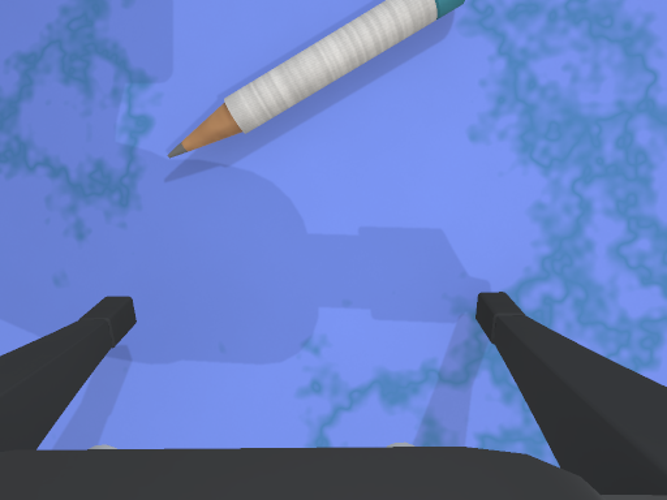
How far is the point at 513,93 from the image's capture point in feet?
0.45

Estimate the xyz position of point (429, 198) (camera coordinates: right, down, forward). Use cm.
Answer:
(3.1, -1.7, 13.8)

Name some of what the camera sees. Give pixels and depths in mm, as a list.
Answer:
- marker (315, 68): 131 mm

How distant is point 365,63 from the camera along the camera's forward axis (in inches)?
5.56

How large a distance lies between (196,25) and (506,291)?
0.454 feet

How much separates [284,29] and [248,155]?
0.147ft

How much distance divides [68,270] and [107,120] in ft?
0.18

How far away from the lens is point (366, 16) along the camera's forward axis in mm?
130

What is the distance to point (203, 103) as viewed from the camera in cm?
14.7

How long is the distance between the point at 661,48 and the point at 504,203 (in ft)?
0.22

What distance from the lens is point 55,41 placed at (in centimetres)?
15.3

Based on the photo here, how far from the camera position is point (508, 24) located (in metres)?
0.14

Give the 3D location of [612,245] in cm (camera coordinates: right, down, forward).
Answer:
(8.7, -0.1, 13.2)

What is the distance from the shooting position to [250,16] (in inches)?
5.73

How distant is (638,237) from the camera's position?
13.2 centimetres
